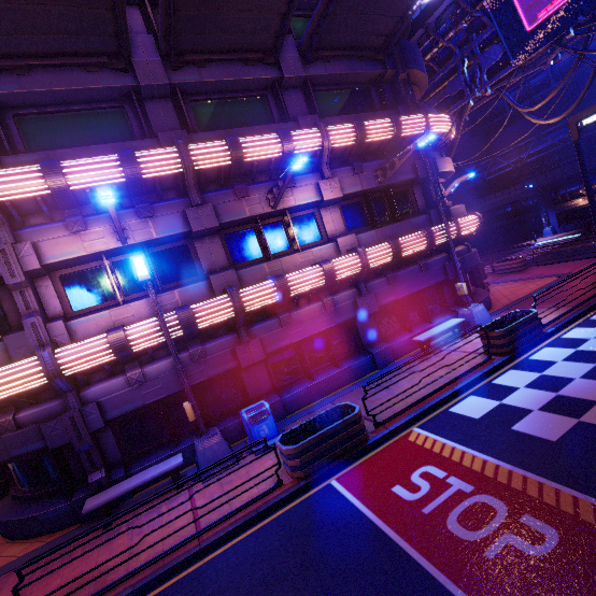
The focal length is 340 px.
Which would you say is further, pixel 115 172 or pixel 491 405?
pixel 115 172

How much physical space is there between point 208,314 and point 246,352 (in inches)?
77.4

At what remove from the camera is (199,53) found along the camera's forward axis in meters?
11.7

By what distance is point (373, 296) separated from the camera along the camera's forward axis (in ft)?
44.8

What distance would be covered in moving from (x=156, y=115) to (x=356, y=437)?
1167 centimetres

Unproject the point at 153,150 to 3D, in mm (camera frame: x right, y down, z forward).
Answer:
(-4204, -4311, 10377)

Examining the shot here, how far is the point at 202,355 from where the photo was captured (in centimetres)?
1109

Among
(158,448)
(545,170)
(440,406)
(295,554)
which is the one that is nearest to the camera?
(295,554)

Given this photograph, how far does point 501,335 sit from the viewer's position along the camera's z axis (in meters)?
10.8

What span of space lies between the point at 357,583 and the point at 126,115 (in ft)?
45.0

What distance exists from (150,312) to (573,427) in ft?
36.6

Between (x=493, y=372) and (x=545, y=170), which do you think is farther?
(x=545, y=170)

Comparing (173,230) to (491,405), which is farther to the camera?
(173,230)

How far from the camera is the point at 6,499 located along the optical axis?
11.2 metres

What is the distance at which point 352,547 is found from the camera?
5.84m

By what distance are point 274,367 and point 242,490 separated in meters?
4.87

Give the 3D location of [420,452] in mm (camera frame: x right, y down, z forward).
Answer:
(2835, 3578, 7761)

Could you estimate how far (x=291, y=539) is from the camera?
653cm

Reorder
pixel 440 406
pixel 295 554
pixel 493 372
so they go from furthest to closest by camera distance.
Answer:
pixel 493 372
pixel 440 406
pixel 295 554

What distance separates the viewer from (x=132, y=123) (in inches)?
451

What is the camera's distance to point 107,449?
10.4 metres

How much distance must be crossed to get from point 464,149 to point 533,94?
908 cm

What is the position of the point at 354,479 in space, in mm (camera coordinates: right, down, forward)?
(1290, 4106, 7647)
